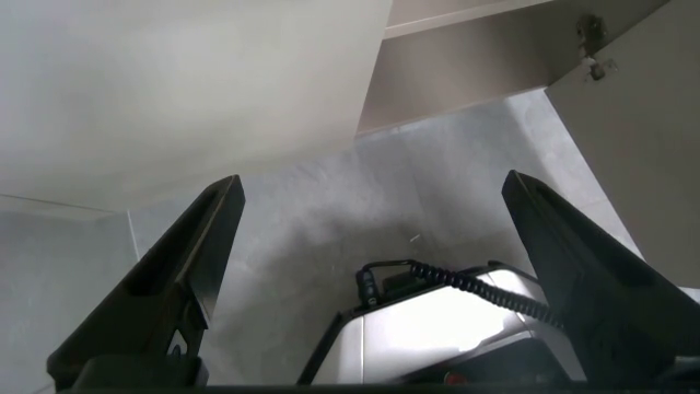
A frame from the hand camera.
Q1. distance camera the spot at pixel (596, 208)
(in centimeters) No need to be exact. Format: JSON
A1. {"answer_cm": 67}

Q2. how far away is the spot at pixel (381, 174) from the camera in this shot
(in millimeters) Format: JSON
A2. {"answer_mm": 632}

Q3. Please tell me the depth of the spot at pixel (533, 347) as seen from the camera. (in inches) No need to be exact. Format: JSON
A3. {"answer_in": 18}

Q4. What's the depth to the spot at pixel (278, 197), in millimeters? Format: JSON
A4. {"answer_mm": 620}

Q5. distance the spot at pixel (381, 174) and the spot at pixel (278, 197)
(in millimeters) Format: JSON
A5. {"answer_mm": 184}

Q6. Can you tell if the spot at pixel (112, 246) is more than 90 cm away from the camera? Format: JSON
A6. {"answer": false}

